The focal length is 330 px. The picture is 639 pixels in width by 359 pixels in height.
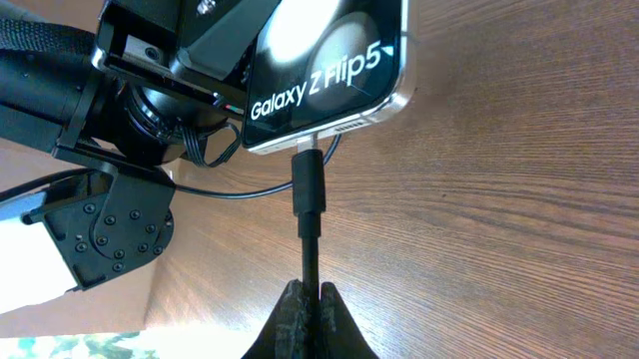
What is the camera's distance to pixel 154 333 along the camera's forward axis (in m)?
0.727

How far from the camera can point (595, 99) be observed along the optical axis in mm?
198

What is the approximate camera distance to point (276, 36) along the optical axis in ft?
0.390

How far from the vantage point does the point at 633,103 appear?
0.603ft

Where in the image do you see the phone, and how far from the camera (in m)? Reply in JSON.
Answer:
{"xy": [324, 64], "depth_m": 0.095}

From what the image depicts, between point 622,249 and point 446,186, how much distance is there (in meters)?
0.111

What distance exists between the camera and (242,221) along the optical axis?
20.35 inches

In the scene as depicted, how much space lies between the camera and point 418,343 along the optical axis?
25.0 centimetres

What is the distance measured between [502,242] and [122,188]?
24.9 centimetres

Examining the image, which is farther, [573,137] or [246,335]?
[246,335]

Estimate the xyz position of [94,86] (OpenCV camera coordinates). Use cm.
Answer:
(-12.6, -5.2, 18.3)

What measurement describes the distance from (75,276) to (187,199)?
1.873 feet

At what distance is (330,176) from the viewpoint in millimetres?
373

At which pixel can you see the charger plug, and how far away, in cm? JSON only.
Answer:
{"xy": [308, 184], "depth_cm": 10.0}

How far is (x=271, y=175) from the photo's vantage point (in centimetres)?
48.0

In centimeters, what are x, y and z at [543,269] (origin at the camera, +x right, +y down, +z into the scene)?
(14.1, 5.7, 19.9)

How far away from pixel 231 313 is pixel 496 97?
0.439 m

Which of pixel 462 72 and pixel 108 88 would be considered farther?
pixel 462 72

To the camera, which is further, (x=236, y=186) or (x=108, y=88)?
(x=236, y=186)
